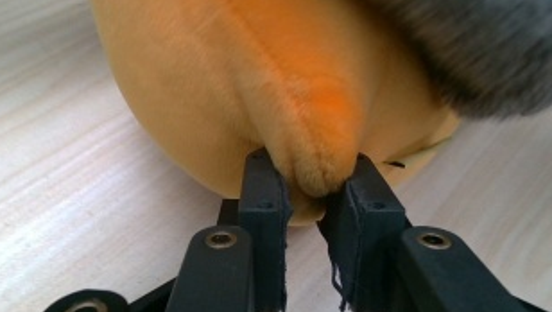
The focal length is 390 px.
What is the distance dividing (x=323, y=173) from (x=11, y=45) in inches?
6.62

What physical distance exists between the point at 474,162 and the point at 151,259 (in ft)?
0.497

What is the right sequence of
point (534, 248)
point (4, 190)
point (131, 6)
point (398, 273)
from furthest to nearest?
point (534, 248)
point (4, 190)
point (131, 6)
point (398, 273)

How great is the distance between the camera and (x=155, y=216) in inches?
5.82

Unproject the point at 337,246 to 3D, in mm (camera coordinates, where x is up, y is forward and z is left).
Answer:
(-21, 89, -14)

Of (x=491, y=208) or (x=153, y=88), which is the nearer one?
(x=153, y=88)

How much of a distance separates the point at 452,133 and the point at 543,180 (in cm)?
4.9

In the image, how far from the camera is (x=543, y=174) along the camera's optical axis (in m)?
0.190

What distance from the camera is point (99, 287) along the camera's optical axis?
0.433ft

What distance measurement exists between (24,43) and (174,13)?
124mm

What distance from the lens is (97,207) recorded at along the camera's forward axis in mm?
146

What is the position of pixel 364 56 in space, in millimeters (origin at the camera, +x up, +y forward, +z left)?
(24, 94, -21)

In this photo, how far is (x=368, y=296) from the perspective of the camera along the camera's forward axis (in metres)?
0.078

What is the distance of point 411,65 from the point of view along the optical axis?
0.097 metres

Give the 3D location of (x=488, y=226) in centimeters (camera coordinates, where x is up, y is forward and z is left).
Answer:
(-3.1, 16.9, -9.3)

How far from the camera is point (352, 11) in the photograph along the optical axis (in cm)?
8.7

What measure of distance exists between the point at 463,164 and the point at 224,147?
13.2cm

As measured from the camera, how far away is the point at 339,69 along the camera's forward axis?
0.288 ft

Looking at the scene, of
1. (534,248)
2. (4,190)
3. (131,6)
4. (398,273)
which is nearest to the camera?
(398,273)

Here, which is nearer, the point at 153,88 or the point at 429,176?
the point at 153,88

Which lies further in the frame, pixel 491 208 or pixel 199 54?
pixel 491 208

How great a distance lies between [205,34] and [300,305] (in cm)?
9.8

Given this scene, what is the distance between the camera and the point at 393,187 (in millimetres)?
171
